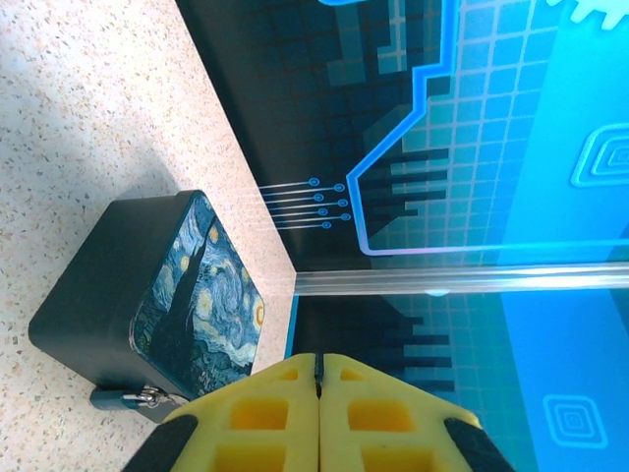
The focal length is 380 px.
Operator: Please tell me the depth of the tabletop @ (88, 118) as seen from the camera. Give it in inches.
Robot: 11.1
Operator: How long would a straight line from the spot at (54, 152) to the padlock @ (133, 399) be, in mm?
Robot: 178
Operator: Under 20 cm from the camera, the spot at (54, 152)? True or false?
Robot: False.
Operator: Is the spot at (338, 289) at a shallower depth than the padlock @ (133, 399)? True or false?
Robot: False.
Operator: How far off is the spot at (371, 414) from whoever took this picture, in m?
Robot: 0.070
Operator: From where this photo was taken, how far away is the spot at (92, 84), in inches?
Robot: 11.3
